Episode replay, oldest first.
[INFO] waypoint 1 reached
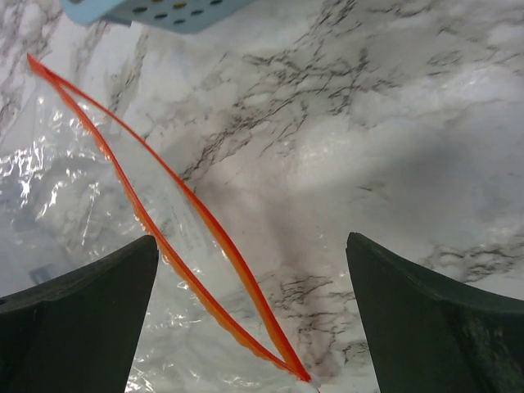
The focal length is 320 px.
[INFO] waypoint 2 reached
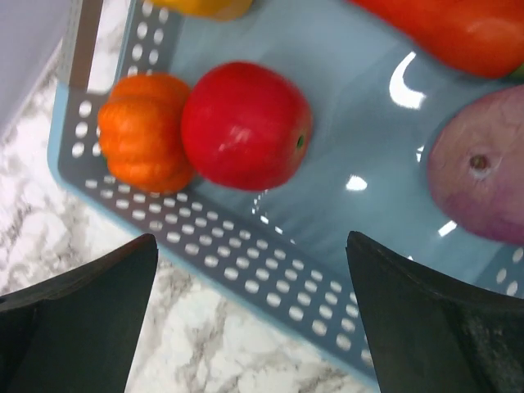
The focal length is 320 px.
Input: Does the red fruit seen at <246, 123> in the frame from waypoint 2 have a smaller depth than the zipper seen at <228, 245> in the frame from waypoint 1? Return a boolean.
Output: true
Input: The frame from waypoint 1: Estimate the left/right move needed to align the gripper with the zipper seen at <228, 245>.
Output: left 2.1 centimetres
